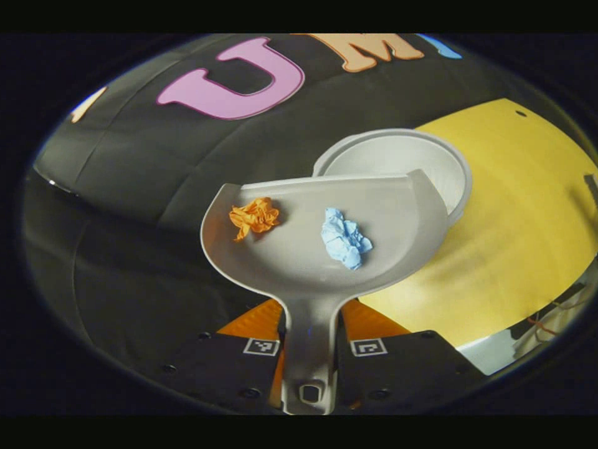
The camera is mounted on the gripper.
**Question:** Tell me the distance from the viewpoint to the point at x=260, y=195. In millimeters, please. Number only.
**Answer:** 207

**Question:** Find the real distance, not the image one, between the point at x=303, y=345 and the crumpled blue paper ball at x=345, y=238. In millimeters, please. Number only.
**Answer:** 102

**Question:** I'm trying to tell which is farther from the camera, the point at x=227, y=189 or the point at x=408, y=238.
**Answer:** point at x=227, y=189

